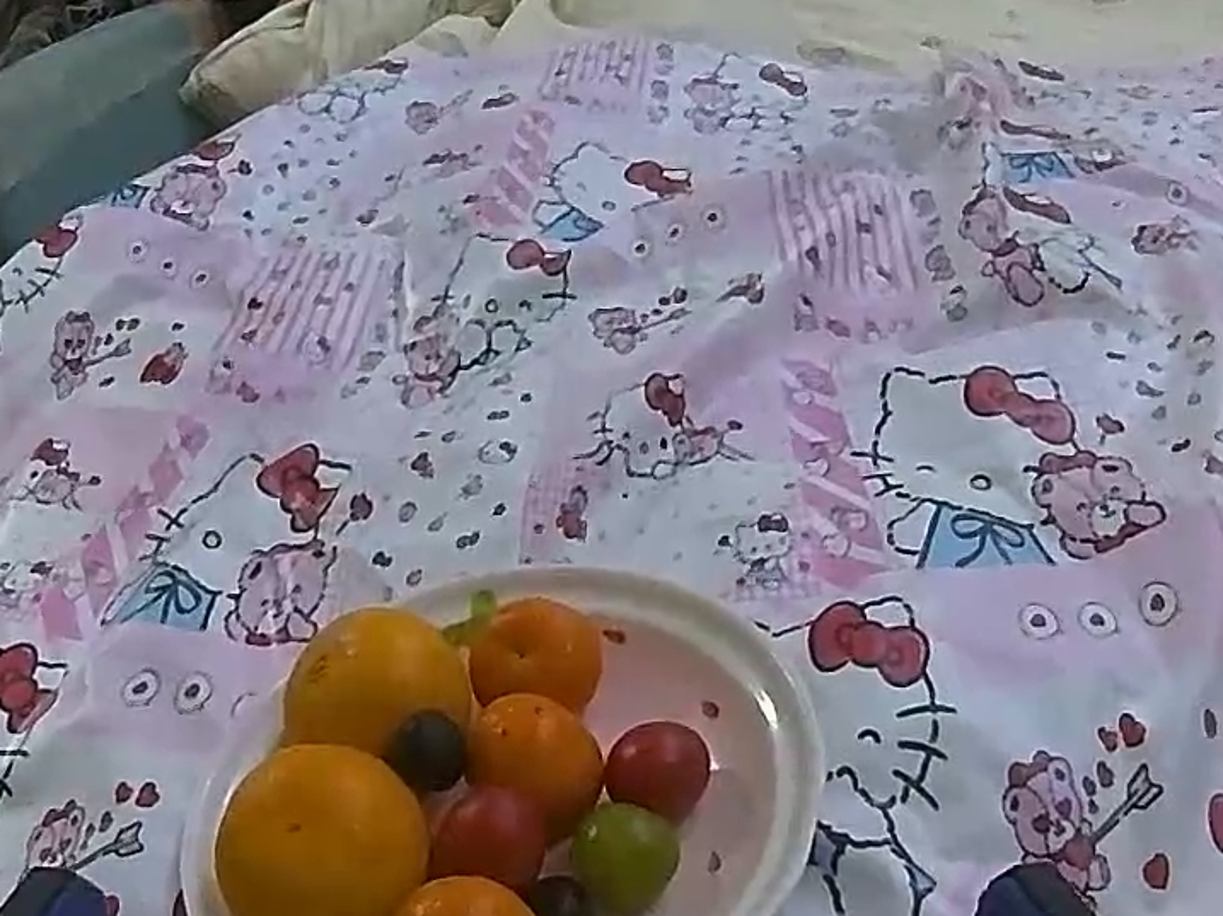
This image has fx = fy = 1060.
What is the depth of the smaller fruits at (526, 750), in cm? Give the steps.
Actual span ≈ 4.3 cm
Edges: (479, 712), (593, 804)
Apparent span = sqrt((593 - 479)^2 + (804 - 712)^2) = 146 px
Distance = focal length * actual span / apparent span = 1060 * 4.3 / 146 = 31.2 cm
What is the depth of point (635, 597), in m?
0.370
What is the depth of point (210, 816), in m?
0.326
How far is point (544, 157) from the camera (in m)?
0.663
